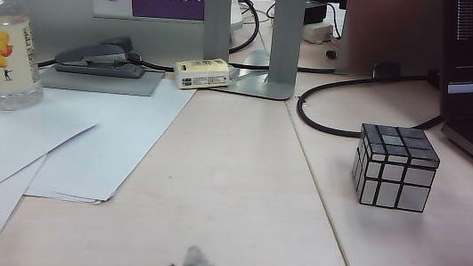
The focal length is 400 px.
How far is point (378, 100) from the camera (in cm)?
60.1
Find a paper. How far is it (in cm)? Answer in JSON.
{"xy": [86, 168], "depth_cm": 41.3}
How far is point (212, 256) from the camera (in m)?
0.32
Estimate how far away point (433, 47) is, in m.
0.67
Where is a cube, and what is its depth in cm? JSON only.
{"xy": [395, 162], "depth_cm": 35.6}
